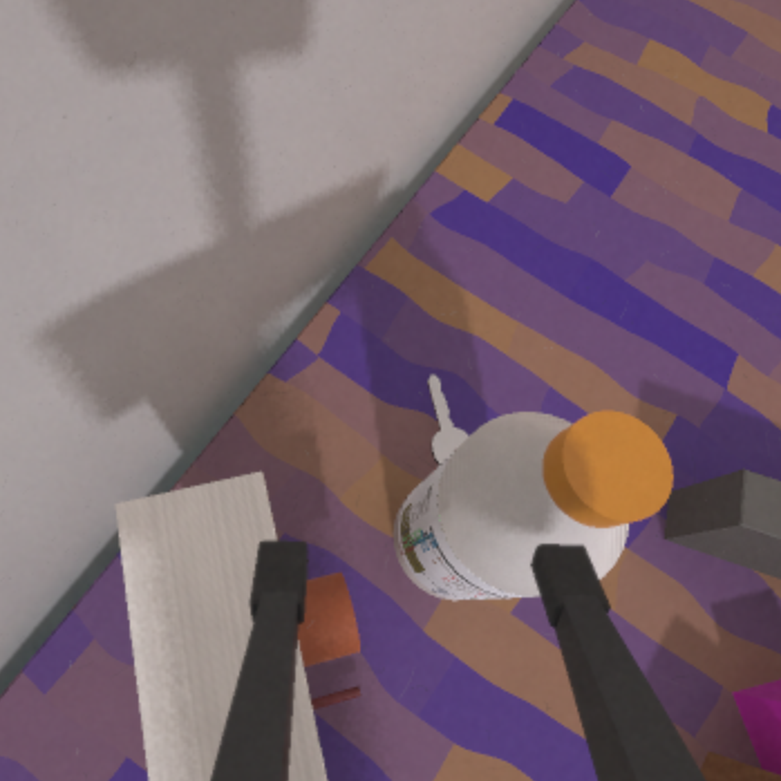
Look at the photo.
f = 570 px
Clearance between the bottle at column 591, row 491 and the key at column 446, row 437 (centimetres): 0.5
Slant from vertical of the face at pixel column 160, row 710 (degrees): 90
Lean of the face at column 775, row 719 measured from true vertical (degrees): 0
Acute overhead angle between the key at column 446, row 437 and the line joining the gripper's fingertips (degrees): 78
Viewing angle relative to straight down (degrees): 23
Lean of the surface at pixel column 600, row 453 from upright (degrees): 90
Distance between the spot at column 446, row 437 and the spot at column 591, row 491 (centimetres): 17.4
